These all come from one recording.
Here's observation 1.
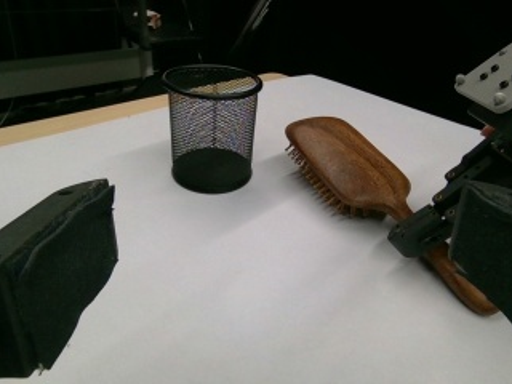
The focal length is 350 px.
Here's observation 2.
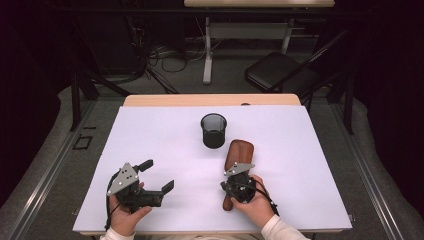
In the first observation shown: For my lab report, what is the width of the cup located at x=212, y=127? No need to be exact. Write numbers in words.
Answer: seventy-five millimetres
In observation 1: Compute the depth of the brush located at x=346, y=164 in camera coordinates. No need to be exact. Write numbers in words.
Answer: three hundred twenty millimetres
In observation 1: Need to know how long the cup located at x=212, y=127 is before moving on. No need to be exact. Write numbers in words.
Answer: one hundred twenty-seven millimetres
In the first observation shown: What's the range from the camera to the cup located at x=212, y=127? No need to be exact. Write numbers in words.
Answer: two hundred ninety-seven millimetres
